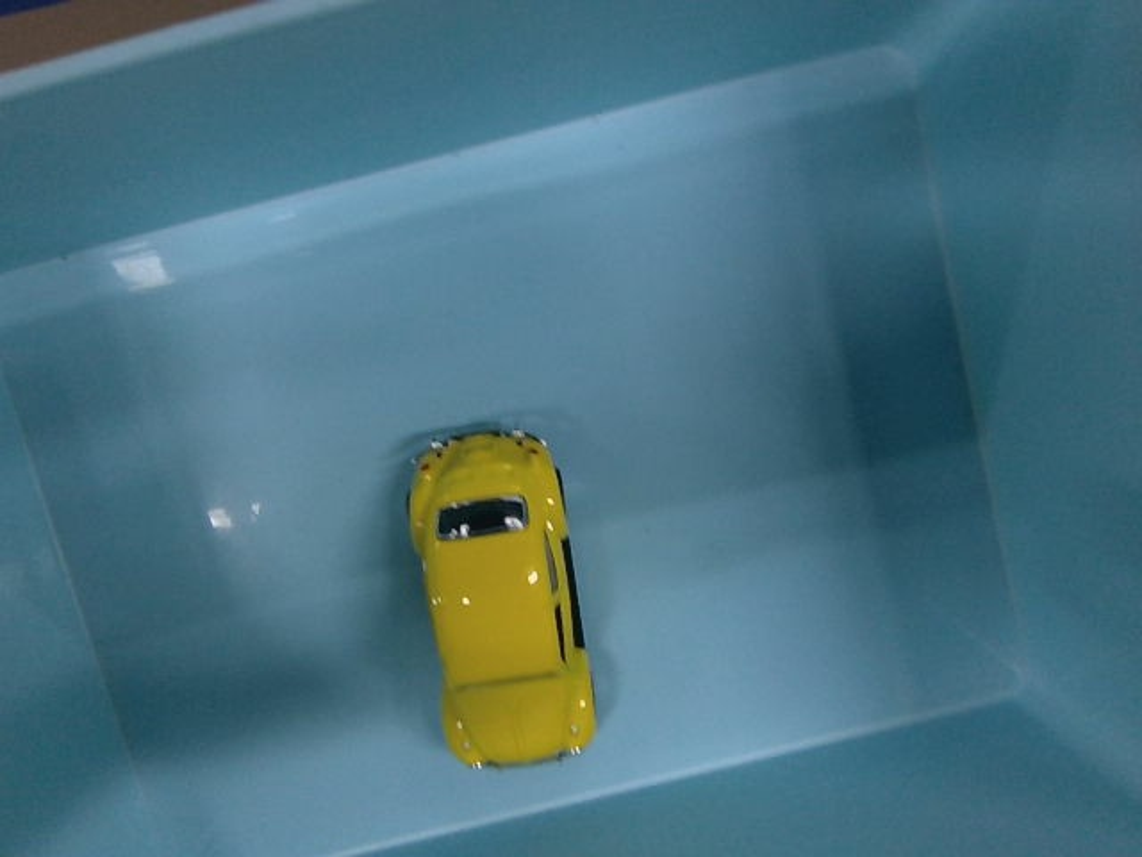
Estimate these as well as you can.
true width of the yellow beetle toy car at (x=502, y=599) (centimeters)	4
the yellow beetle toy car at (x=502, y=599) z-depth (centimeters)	23
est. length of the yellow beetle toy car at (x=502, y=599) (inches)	4
